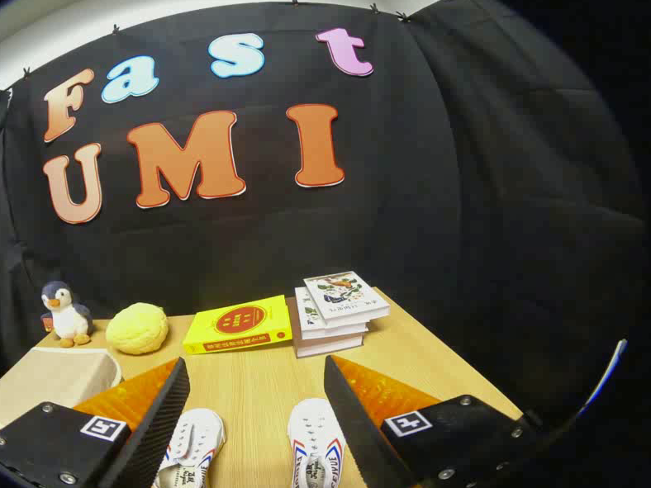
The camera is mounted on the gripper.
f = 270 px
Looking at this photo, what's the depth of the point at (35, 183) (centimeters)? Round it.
57 centimeters
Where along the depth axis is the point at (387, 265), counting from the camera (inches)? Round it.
37 inches
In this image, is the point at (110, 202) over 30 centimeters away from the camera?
yes
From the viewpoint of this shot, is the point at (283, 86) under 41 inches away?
yes
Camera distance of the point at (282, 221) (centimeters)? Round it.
83 centimeters
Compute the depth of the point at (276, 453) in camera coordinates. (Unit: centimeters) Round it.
27 centimeters
